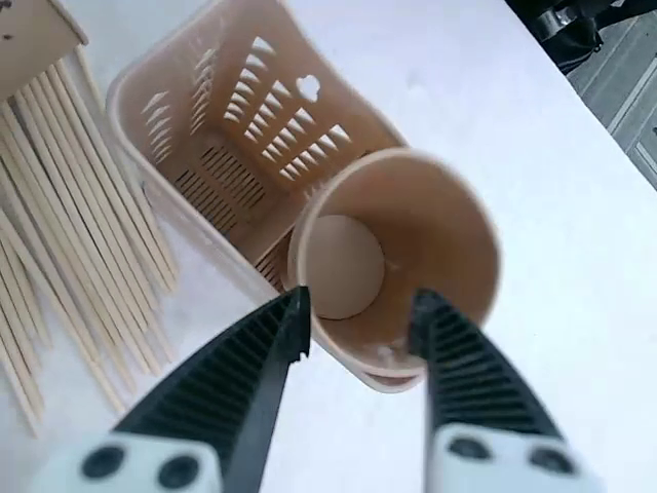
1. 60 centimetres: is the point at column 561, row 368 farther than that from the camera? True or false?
false
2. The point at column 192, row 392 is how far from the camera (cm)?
The point at column 192, row 392 sits about 9.3 centimetres away.
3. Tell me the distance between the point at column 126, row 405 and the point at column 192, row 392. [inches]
I get 9.0 inches.
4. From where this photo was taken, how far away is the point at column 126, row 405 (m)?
Estimated at 0.290 metres.
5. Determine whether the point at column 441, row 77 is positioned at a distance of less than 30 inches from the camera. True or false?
true
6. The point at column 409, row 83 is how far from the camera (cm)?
The camera is 37.0 centimetres from the point at column 409, row 83.
